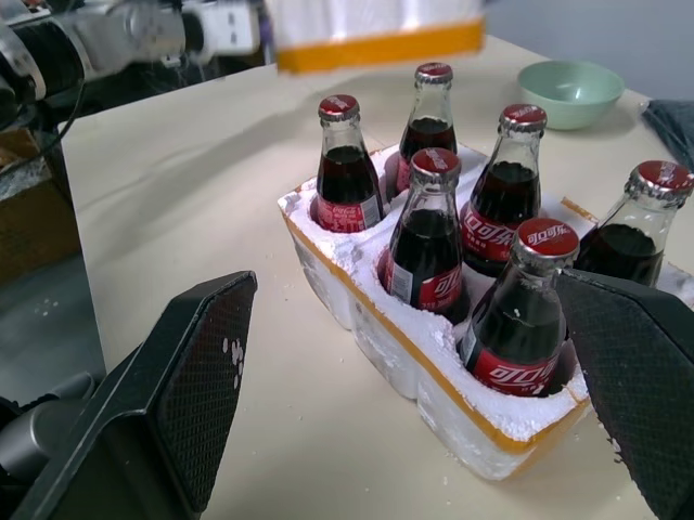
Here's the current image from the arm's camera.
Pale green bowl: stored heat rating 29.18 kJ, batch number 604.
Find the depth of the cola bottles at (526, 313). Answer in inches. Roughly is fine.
Approximately 8in

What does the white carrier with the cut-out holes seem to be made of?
White foam, like polystyrene

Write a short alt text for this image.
A robot gripper's dark jaws frame a white foam carrier of drinks on a pale table.

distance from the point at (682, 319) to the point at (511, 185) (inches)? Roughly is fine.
Approximately 9in

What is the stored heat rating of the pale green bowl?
29.18 kJ

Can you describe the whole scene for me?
Six glass bottles of dark soda with red caps stand in a white foam holder edged with orange-brown tape on a cream-colored table. Two black gripper jaws reach in from the lower corners, and a robot arm is visible at the upper left. A pale green bowl sits on the table behind the bottles.

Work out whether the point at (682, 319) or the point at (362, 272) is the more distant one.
The point at (362, 272)

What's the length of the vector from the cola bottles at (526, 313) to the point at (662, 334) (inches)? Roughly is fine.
Approximately 5in

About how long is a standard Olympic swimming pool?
A standard Olympic swimming pool is 50 meters long.

